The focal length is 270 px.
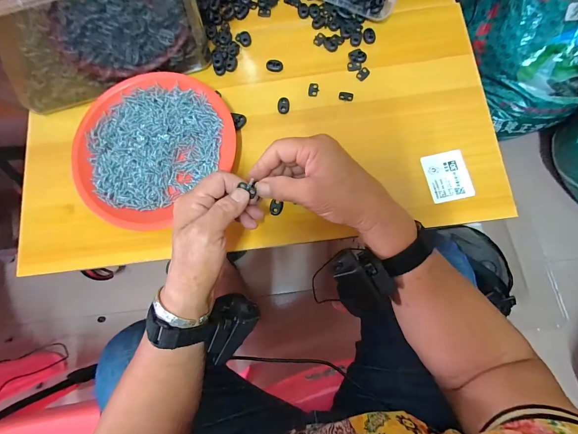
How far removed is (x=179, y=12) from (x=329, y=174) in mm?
306

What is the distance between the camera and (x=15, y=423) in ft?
1.595

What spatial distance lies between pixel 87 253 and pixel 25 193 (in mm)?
119

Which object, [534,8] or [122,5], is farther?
[534,8]

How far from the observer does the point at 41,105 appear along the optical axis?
36.0 centimetres

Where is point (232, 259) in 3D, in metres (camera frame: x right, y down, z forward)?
(-0.166, 0.126, 0.808)

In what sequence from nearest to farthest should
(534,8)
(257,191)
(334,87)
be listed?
(257,191) < (334,87) < (534,8)

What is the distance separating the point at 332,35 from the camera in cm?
37.0

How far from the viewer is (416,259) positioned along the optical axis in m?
0.248

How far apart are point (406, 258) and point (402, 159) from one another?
142 mm

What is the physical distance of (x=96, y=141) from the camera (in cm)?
33.9

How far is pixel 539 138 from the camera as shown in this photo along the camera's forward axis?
82.8 centimetres

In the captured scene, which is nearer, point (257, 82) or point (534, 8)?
point (257, 82)

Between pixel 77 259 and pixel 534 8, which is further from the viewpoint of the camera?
pixel 534 8

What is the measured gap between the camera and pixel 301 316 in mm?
808

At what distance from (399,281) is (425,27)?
366 mm

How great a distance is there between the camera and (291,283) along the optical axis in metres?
0.824

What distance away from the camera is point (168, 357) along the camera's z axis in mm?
254

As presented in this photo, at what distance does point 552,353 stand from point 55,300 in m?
1.392

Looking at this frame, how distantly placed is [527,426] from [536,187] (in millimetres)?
910

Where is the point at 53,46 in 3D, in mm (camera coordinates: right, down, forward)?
(-320, -231, 373)

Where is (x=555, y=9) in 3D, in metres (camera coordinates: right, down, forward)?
(0.583, -0.454, 0.601)

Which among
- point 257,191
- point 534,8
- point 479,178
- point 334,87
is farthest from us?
point 534,8
